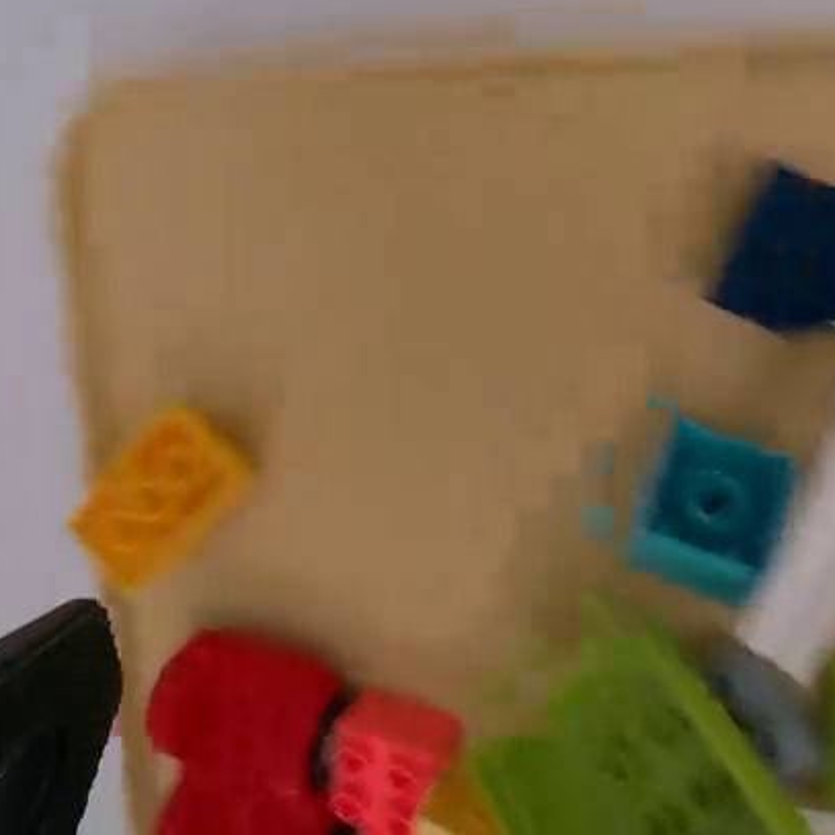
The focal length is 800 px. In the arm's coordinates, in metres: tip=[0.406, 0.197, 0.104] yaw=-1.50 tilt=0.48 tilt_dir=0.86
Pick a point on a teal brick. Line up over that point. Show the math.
Teal brick: pixel (714, 507)
Where the gripper would land: (654, 441)
Error right in the picture ~ 0.015 m
Error up in the picture ~ -0.014 m
Picture right, in the arm's axes = (cos(yaw), sin(yaw)) = (cos(-1.50), sin(-1.50)) = (0.071, -0.997)
Picture up, in the arm's axes = (-sin(yaw), cos(yaw)) = (0.997, 0.071)
Move = error right * picture right + error up * picture up = 0.015 * (0.071, -0.997) + (-0.014) * (0.997, 0.071) = (-0.013, -0.016) m
Goal = tip + move = (0.406, 0.197) + (-0.013, -0.016) = (0.393, 0.181) m
Length of the move = sqrt((-0.013)**2 + (-0.016)**2) = 0.021 m
Lined up before the move (within 0.02 m)? 0.021 >= 0.02, so no
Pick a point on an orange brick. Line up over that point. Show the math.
Orange brick: pixel (163, 497)
Where the gripper would land: (654, 441)
Error right in the picture ~ -0.150 m
Error up in the picture ~ -0.029 m
Picture right, in the arm's axes = (cos(yaw), sin(yaw)) = (cos(-1.50), sin(-1.50)) = (0.071, -0.997)
Picture up, in the arm's axes = (-sin(yaw), cos(yaw)) = (0.997, 0.071)
Move = error right * picture right + error up * picture up = -0.150 * (0.071, -0.997) + (-0.029) * (0.997, 0.071) = (-0.040, 0.147) m
Goal = tip + move = (0.406, 0.197) + (-0.040, 0.147) = (0.366, 0.344) m
Length of the move = sqrt((-0.040)**2 + 0.147**2) = 0.152 m
Lined up before the move (within 0.02 m)? 0.152 >= 0.02, so no
